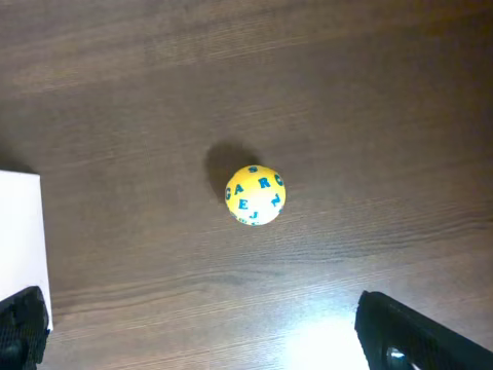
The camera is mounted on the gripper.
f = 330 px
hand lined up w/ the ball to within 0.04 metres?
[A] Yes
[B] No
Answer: [B] No
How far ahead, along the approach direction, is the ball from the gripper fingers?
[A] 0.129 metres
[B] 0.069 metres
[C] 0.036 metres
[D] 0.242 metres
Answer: [D] 0.242 metres
